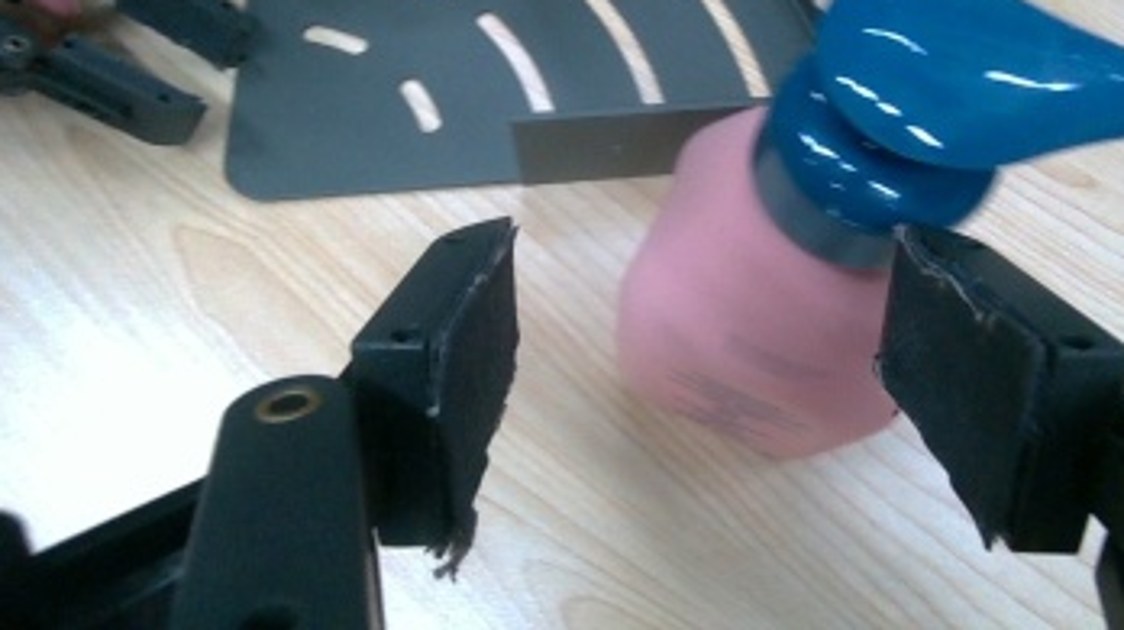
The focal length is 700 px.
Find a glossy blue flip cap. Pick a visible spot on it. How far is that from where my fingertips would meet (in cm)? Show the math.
Where the fingertips would meet: at (687, 282), depth ≈ 11.2 cm
Glossy blue flip cap: at (977, 85), depth ≈ 9.5 cm
Forward = object depth - fingertip depth = 9.5 - 11.2 = -1.7 cm
Right of the fingertips ≈ 3.8 cm
Down from the fingertips ≈ -2.8 cm
Distance = √(forward² + right² + down²) = √((-1.7)² + 3.8² + (-2.8)²) = 5.0 cm
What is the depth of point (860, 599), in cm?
19.9
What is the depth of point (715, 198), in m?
0.138
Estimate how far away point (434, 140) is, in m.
0.248
